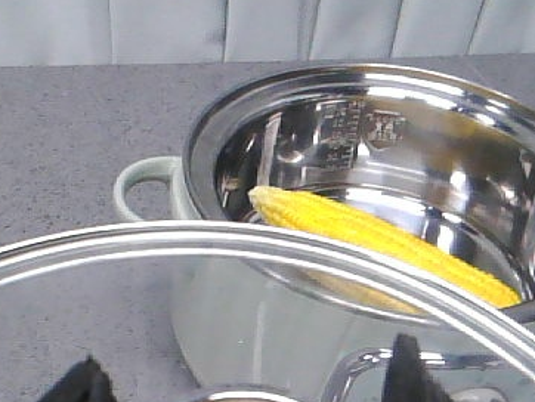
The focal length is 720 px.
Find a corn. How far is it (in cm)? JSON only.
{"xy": [309, 212], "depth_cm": 42.8}
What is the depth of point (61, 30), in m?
0.71
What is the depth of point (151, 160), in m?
0.40
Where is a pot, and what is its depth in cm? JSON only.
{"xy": [433, 152], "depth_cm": 48.2}
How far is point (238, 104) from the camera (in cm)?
43.1
